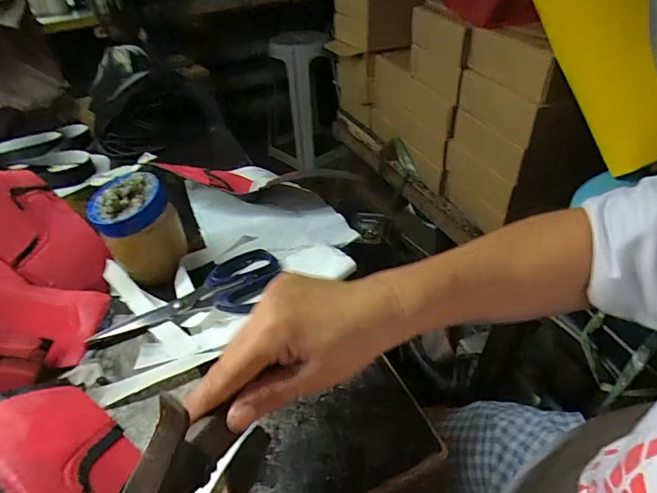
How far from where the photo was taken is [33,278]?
0.413 meters

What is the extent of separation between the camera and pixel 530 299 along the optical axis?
31.3cm

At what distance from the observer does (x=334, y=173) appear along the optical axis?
4.659 feet

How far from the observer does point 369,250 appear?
1.320 m

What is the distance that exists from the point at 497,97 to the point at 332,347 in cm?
76.1

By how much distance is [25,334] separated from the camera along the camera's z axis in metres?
0.355

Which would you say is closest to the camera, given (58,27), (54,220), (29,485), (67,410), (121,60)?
(29,485)

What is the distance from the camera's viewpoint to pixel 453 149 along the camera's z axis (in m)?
0.918

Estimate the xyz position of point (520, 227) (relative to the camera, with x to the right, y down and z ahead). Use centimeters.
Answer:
(14.8, -1.5, 32.9)

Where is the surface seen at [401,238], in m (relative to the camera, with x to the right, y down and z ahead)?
(0.226, -0.024, 1.330)

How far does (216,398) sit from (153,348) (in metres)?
0.155

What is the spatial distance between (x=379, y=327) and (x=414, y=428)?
111 millimetres

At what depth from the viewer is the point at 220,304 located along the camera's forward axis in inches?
16.07

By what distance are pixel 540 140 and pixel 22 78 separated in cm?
120.4

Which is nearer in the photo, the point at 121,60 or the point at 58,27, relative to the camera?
the point at 121,60

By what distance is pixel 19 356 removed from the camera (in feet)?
1.097

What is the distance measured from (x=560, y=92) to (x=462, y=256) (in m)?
0.499

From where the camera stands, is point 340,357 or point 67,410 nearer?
point 340,357

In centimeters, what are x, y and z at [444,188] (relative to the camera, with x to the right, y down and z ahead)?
(27.8, -14.0, 102.4)

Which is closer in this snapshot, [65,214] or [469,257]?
[469,257]

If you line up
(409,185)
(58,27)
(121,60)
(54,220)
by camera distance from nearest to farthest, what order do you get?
(54,220), (121,60), (409,185), (58,27)

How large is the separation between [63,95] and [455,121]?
1.039 m

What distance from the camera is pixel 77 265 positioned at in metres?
0.443
